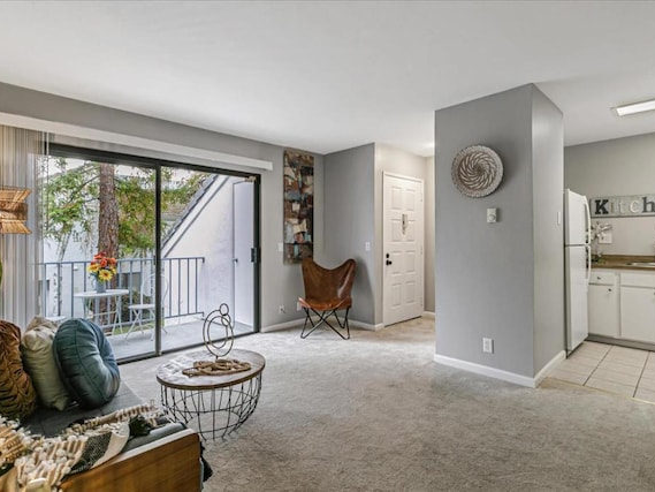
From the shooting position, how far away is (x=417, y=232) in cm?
561

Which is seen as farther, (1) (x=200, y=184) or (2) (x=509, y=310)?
(1) (x=200, y=184)

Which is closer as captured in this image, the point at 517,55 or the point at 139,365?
the point at 517,55

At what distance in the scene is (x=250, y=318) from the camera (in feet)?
16.4

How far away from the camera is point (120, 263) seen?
488cm

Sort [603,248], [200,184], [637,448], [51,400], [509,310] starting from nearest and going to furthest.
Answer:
[51,400], [637,448], [509,310], [603,248], [200,184]

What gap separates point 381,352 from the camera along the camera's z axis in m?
3.94

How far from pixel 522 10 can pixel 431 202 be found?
381cm

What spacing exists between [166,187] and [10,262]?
207 cm

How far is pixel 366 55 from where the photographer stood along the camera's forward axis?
8.36 ft

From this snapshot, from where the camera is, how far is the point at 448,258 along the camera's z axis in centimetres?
353

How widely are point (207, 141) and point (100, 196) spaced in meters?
1.38

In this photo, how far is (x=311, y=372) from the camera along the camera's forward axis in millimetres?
3364

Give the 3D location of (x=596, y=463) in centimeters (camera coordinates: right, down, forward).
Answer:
(145, 117, 197)

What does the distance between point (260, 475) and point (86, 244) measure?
353cm

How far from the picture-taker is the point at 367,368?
347 centimetres

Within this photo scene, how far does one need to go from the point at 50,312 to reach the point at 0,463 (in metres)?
3.96

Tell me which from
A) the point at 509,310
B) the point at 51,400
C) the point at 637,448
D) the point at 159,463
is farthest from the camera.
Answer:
the point at 509,310

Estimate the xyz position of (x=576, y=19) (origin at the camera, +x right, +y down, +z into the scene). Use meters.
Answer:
(1.44, -1.31, 2.12)

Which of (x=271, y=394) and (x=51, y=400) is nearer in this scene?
(x=51, y=400)

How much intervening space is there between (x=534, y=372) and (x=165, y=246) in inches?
201

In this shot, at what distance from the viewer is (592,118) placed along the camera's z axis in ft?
12.4

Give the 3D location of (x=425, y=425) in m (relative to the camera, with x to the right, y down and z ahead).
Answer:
(0.64, 1.17, 2.39)
